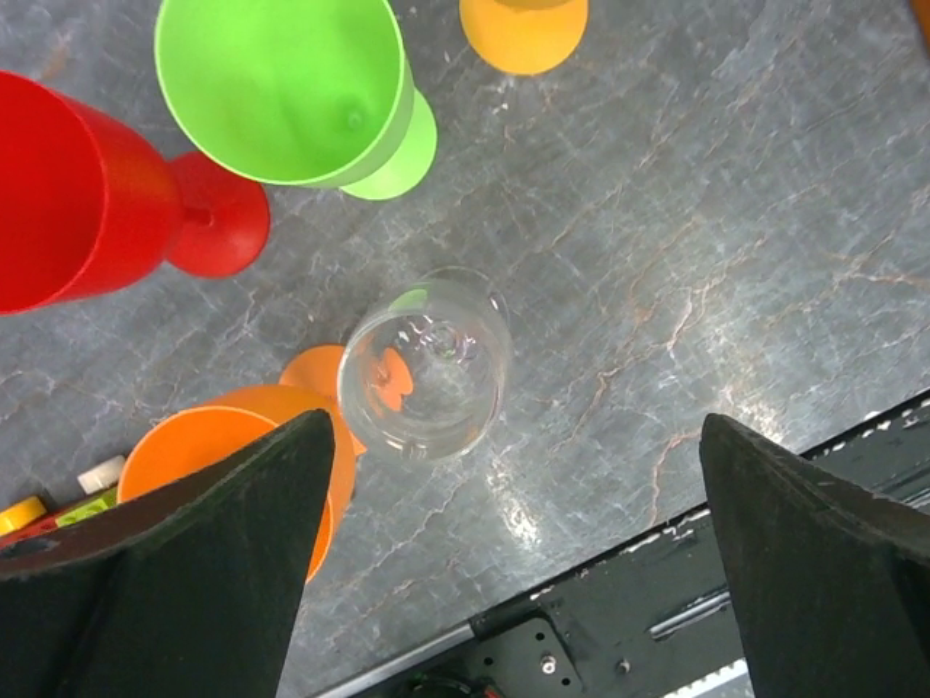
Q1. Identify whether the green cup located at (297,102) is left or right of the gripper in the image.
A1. left

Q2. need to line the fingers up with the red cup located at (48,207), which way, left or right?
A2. left

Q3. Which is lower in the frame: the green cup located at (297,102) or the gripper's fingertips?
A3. the gripper's fingertips

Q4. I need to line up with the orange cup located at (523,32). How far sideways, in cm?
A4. right: 0.2

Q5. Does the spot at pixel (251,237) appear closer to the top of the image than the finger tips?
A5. yes

